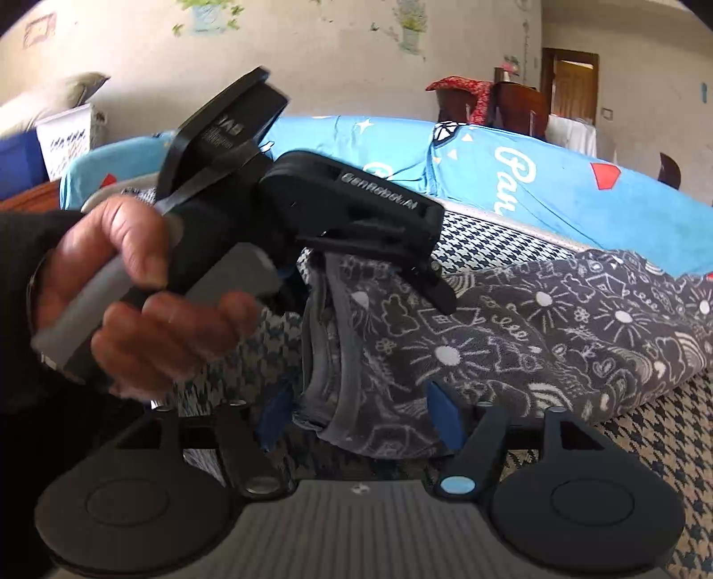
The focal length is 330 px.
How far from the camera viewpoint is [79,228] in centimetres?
11.3

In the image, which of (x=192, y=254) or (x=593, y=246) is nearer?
(x=192, y=254)

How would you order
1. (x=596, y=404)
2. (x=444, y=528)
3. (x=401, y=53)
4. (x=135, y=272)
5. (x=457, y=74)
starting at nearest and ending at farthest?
(x=444, y=528), (x=135, y=272), (x=596, y=404), (x=401, y=53), (x=457, y=74)

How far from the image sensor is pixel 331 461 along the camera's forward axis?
174 mm

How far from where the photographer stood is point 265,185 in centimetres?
13.7

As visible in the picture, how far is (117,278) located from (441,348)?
188 mm

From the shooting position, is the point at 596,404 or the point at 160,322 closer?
the point at 160,322

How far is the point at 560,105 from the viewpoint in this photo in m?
3.168

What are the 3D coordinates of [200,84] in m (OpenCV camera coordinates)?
(-0.712, -1.012, 1.114)

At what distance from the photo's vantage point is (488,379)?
0.190 metres

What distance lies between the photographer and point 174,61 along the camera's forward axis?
982 millimetres

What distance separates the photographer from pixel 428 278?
169 mm

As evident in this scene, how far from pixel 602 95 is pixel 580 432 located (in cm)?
468.3

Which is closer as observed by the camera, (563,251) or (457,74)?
(563,251)

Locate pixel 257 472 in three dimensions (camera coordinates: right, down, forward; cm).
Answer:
(-2.1, 3.3, 6.0)

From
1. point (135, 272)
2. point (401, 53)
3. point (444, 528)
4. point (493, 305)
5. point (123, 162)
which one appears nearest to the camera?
point (444, 528)

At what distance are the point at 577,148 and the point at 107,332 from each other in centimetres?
217.9

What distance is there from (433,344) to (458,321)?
47 mm

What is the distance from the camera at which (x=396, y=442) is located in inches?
6.21

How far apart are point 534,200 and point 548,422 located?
1.846 feet

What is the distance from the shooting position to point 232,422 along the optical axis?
0.078m

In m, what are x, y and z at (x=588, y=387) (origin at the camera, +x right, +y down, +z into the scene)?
(0.157, 0.054, 0.184)

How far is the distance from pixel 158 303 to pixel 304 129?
0.835 metres
